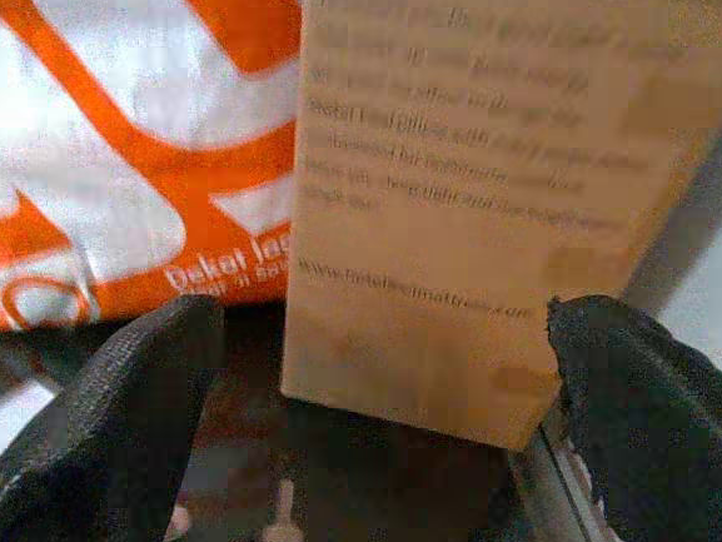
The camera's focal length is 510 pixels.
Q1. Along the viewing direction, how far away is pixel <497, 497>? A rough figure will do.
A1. ~31cm.

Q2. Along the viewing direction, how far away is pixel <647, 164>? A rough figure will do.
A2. ~19cm.

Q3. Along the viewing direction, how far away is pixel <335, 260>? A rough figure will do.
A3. ~25cm.

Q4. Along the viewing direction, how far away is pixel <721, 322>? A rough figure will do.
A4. ~25cm.

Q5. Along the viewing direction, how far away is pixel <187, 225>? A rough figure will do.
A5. ~29cm.

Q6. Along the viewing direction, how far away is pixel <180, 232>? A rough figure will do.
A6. ~30cm.

